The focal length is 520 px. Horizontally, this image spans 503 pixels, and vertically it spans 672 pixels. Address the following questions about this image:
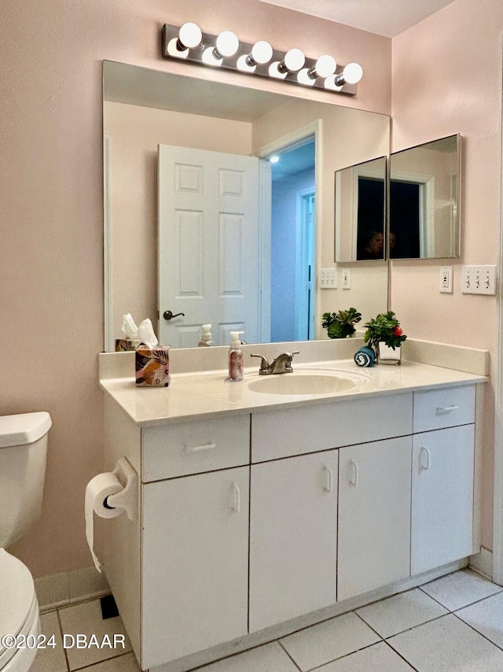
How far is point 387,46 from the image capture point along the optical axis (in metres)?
2.26

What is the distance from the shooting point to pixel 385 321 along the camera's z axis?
2141mm

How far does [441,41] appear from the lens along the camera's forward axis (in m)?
2.04

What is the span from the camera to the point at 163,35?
181 cm

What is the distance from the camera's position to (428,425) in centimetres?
181

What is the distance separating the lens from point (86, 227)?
174cm

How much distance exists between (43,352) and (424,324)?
4.88ft

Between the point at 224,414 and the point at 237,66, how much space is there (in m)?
1.32

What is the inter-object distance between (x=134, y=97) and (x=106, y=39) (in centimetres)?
19

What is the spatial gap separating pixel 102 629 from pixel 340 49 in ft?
7.62

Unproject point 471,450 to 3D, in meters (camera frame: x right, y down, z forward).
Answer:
(0.81, 0.42, 1.93)

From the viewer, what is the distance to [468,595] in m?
1.85

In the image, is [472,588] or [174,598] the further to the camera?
[472,588]

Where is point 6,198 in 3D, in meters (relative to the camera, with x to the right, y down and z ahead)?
(-0.76, -0.43, 1.62)

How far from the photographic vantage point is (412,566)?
1.82 m

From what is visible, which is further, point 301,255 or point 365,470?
point 301,255

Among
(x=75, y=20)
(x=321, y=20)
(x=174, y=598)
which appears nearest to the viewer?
(x=174, y=598)

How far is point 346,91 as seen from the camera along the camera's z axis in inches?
86.0

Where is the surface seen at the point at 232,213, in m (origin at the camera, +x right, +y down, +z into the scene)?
(-0.07, -0.46, 1.97)

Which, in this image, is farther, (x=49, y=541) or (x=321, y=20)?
(x=321, y=20)

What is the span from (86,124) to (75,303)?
588 millimetres

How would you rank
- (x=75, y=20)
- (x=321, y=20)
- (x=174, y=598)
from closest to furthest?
(x=174, y=598)
(x=75, y=20)
(x=321, y=20)

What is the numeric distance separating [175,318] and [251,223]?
0.47 meters
